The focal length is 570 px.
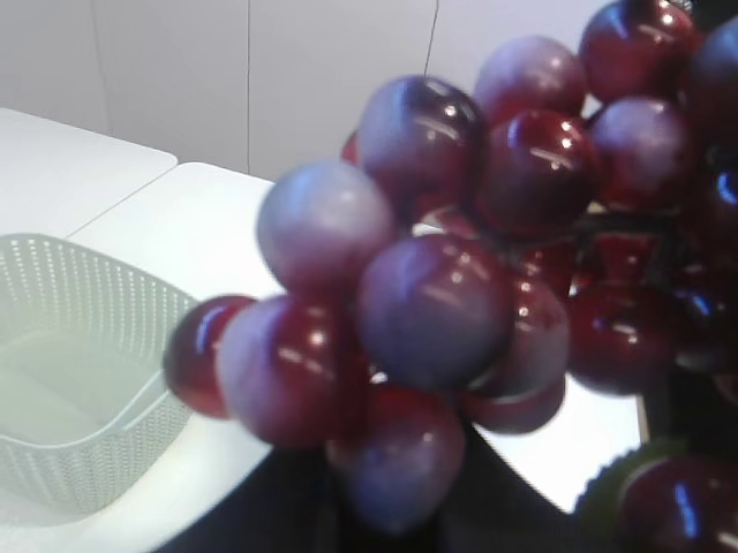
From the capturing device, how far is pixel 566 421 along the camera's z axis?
491 millimetres

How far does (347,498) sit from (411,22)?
3.782ft

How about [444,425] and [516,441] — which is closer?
[444,425]

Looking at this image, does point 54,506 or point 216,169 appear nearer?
point 54,506

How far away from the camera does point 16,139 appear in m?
0.759

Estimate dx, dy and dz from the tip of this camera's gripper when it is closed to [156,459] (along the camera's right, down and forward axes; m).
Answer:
(-0.152, 0.110, 0.282)

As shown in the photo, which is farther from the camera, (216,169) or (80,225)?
(216,169)

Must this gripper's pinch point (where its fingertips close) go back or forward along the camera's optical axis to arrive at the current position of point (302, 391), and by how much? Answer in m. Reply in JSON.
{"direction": "back", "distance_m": 0.045}

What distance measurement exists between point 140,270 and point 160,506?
0.557 ft

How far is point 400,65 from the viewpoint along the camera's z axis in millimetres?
1163

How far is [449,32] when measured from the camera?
1.109 m

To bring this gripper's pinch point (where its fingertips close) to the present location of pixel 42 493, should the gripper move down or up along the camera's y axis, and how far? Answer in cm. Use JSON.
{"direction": "down", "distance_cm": 11.0}

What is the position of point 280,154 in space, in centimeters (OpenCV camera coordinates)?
(-21.2, -24.6, 135.8)

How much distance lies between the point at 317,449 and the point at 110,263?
413 mm

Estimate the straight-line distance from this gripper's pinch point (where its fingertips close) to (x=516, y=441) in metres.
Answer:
0.383

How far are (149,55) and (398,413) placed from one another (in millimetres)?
1418

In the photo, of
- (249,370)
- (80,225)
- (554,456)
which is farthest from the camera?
(80,225)

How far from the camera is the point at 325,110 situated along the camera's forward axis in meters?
1.259

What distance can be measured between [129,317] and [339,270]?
1.407 ft

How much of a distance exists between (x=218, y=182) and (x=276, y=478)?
701mm

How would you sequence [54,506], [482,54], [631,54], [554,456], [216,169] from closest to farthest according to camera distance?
1. [631,54]
2. [54,506]
3. [554,456]
4. [216,169]
5. [482,54]

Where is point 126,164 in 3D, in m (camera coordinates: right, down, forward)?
(-0.319, -0.122, 0.748)

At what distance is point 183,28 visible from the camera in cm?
125.4

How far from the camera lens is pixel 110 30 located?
1306 millimetres

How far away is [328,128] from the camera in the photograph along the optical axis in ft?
4.199

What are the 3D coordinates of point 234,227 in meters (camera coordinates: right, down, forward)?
(-0.157, -0.035, 0.661)

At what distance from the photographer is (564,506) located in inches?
16.65
